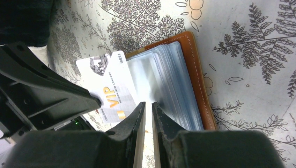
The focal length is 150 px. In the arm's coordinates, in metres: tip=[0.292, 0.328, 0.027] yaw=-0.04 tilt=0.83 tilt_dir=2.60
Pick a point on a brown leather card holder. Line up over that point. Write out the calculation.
Brown leather card holder: pixel (197, 70)
Where the gripper would land: (152, 101)
Offset right in the picture ≈ 0.037 m
Offset up in the picture ≈ 0.044 m
Picture right, in the arm's axes = (cos(yaw), sin(yaw)) = (cos(-0.04), sin(-0.04)) = (0.999, -0.040)
Picture up, in the arm's axes = (-sin(yaw), cos(yaw)) = (0.040, 0.999)
Move = offset right · picture right + offset up · picture up = 0.037 · (0.999, -0.040) + 0.044 · (0.040, 0.999) = (0.039, 0.042) m
Goal = tip + move = (0.292, 0.328) + (0.039, 0.042) = (0.331, 0.370) m
Length of the move = √(0.039² + 0.042²) = 0.057 m
Lined up to begin with (within 0.02 m)? 0.057 ≥ 0.02, so no
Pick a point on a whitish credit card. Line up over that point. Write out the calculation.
Whitish credit card: pixel (108, 87)
Where the gripper would land: (152, 101)
Offset right in the picture ≈ -0.046 m
Offset up in the picture ≈ 0.008 m
Picture right, in the arm's axes = (cos(yaw), sin(yaw)) = (cos(-0.04), sin(-0.04)) = (0.999, -0.040)
Picture up, in the arm's axes = (-sin(yaw), cos(yaw)) = (0.040, 0.999)
Move = offset right · picture right + offset up · picture up = -0.046 · (0.999, -0.040) + 0.008 · (0.040, 0.999) = (-0.046, 0.010) m
Goal = tip + move = (0.292, 0.328) + (-0.046, 0.010) = (0.246, 0.338) m
Length of the move = √((-0.046)² + 0.010²) = 0.047 m
Lined up to begin with (within 0.02 m)? 0.047 ≥ 0.02, so no
